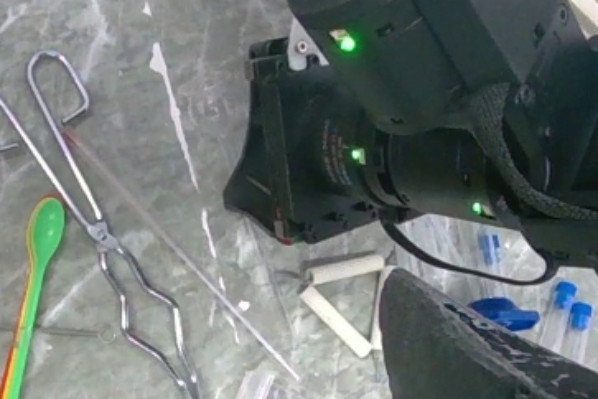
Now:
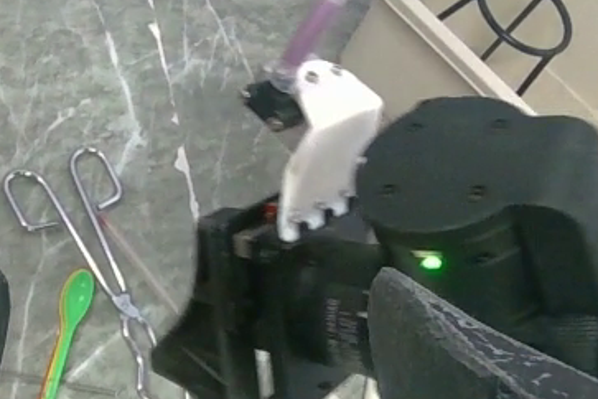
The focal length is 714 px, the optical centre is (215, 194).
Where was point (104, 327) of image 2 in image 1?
[80, 260]
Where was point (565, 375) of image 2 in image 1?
on the gripper
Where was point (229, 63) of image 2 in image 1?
out of view
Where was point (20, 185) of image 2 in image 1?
out of view
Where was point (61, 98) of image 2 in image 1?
out of view
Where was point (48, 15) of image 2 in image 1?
out of view
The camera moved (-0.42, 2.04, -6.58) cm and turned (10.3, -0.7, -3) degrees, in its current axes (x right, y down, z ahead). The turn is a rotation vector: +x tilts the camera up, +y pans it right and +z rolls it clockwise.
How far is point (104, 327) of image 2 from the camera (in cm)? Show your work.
In image 1: (80, 260)
Lens distortion: small
Corrected for the turn = (80, 260) rotated by (-10.3, 0.7, 3) degrees = (78, 385)
Disparity in y = 385 - 327 = 58 px
Pixels from centre = 385 - 194 = 191 px
Depth = (focal length * move down - pixels from centre * move ahead) / disparity = (714 * 2.04 - 191 * (-6.58)) / 58 = (1456.56 - (-1256.78)) / 58 = 2713.34 / 58 = 46.8 cm
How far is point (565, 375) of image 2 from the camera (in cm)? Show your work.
In image 1: it moves with the camera, so can't triangulate
Depth by eye: about 9.0 cm
